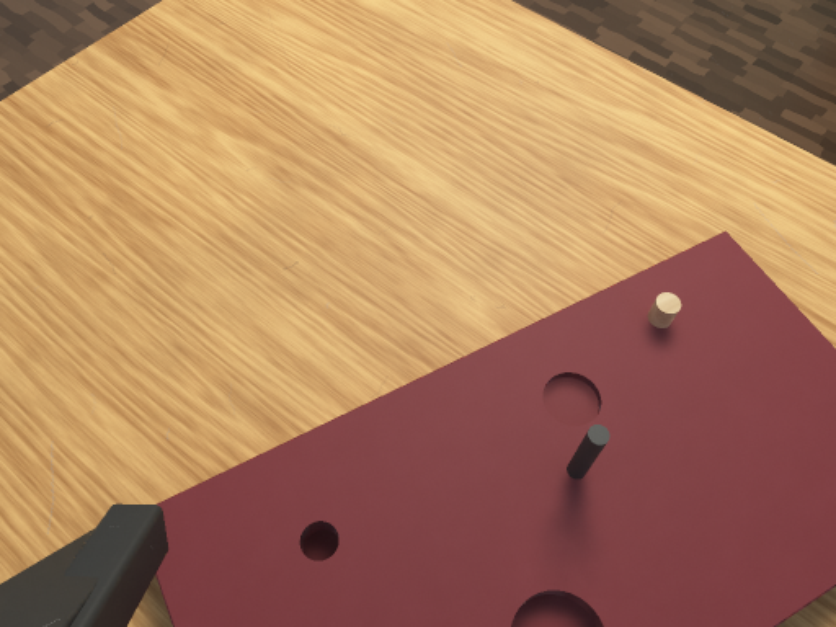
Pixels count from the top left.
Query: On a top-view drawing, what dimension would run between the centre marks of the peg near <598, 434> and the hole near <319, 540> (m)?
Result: 0.075
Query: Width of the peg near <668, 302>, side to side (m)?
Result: 0.008
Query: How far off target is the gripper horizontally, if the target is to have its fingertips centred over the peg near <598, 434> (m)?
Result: 0.056
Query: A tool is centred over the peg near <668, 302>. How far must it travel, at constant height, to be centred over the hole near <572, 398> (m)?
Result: 0.043
